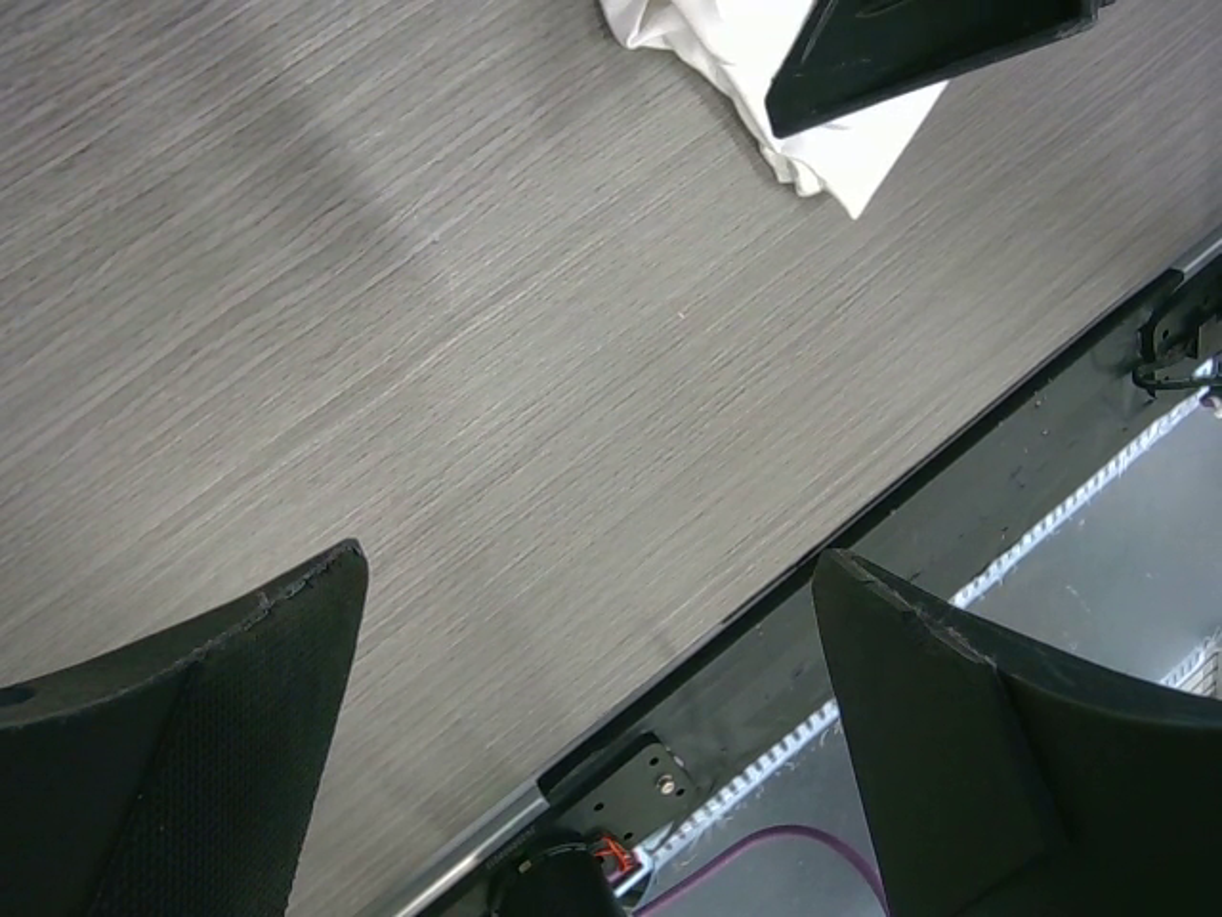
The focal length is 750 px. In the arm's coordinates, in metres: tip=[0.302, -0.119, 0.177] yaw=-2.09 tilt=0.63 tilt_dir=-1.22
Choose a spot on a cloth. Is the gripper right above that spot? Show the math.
Cloth: at (736, 39)
Spot straight below the gripper: (416, 354)
Gap right in the picture ≈ 0.120 m
Gap up in the picture ≈ 0.110 m
Picture right, in the arm's axes = (cos(yaw), sin(yaw)) = (cos(-2.09), sin(-2.09)) = (-0.496, -0.868)
Picture up, in the arm's axes = (-sin(yaw), cos(yaw)) = (0.868, -0.496)
Move = gap right · picture right + gap up · picture up = 0.120 · (-0.496, -0.868) + 0.110 · (0.868, -0.496) = (0.036, -0.159) m
New position = tip + move = (0.302, -0.119) + (0.036, -0.159) = (0.338, -0.278) m
Distance to move = √(0.036² + (-0.159)²) = 0.163 m
Lined up (within 0.02 m)? 0.163 ≥ 0.02, so no
